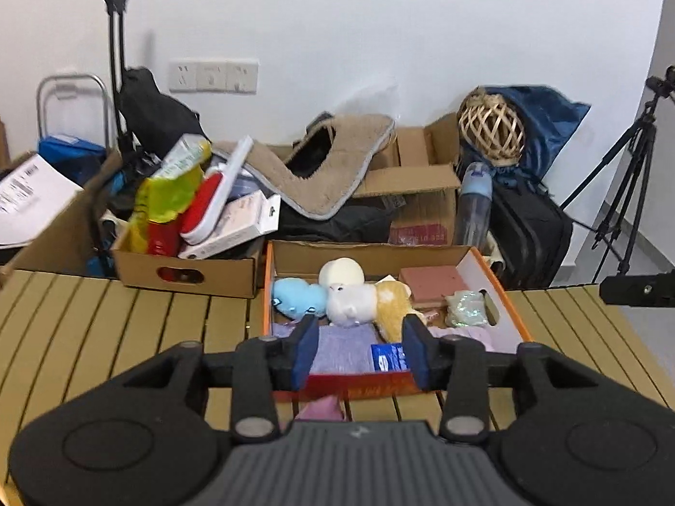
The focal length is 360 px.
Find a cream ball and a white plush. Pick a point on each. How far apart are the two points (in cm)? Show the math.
Cream ball: pixel (342, 272), depth ≈ 49.6 cm
White plush: pixel (351, 306), depth ≈ 45.0 cm
Offset in the image plane ≈ 4.1 cm
Depth offset = 49.6 - 45.0 = 4.6 cm
Distance = √(offset in the image plane² + depth offset²) = √(4.1² + 4.6²) = 6.2 cm
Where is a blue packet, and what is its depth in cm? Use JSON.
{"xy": [387, 357], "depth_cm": 40.0}
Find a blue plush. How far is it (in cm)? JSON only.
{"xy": [297, 300], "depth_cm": 46.1}
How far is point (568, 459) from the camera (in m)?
0.044
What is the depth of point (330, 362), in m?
0.402
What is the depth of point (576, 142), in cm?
111.9
